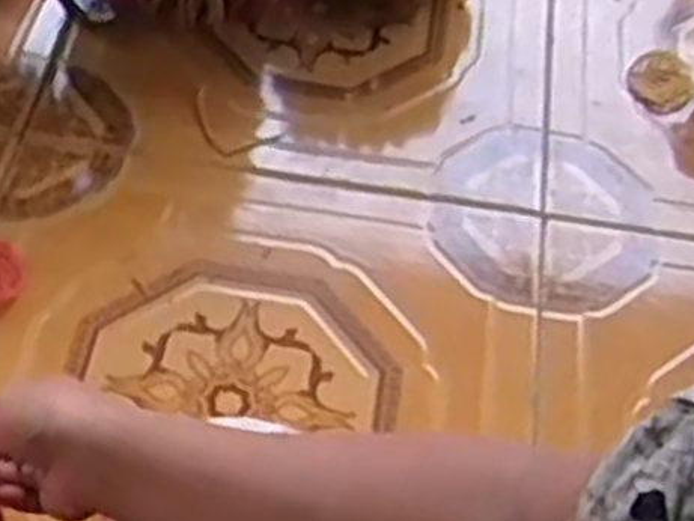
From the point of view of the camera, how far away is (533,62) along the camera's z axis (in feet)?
3.225

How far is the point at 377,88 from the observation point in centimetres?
98.5

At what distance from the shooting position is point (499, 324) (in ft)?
2.673

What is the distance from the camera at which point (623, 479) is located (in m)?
0.399

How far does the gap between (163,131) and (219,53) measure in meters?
0.112

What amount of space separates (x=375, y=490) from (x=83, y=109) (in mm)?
520

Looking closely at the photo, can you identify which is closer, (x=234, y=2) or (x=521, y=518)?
(x=521, y=518)

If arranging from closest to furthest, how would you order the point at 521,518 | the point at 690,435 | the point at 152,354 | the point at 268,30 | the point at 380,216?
the point at 690,435
the point at 521,518
the point at 152,354
the point at 380,216
the point at 268,30

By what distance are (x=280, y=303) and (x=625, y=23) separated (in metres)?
0.437

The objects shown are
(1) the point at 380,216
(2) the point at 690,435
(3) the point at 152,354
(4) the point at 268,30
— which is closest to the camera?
(2) the point at 690,435

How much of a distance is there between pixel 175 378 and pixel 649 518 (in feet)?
1.442

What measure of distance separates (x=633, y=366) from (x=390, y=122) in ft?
0.967

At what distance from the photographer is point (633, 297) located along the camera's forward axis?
2.714ft

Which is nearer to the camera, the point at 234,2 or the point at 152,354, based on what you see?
the point at 152,354

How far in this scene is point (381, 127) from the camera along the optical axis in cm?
97.1

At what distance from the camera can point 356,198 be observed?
2.900 feet

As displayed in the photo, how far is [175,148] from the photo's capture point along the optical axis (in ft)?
2.914

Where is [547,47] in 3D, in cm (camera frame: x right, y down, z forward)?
(17.0, -18.1, 100.0)

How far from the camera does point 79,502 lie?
1.959 ft

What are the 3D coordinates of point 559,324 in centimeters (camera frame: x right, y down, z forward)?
(14.6, 4.4, 81.9)

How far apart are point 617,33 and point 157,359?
512 mm

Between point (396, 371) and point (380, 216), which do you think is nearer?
point (396, 371)

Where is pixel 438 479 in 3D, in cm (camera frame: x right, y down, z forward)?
(3.7, 8.9, 48.2)
